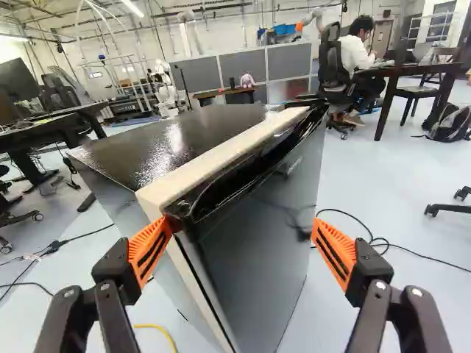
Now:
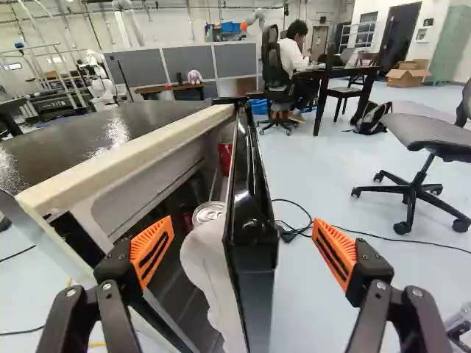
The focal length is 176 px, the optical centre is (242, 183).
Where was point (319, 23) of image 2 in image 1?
[381, 17]
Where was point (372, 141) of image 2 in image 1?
[452, 150]
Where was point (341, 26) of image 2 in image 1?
[409, 19]
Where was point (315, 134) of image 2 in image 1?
[376, 139]
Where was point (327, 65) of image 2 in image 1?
[397, 61]
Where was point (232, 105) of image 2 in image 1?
[308, 108]
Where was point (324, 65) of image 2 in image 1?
[392, 62]
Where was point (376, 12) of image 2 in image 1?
[454, 2]
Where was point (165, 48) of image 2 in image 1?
[222, 55]
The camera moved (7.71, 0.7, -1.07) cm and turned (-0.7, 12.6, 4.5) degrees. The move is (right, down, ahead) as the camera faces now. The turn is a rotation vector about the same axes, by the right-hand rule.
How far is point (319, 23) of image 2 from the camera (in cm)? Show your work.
Same point in image 1: (381, 17)
Lens distortion: too large to triangulate
Estimated depth ≈ 653.1 cm
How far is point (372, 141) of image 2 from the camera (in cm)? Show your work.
Same point in image 1: (452, 150)
Lens distortion: too large to triangulate
Estimated depth ≈ 214.6 cm
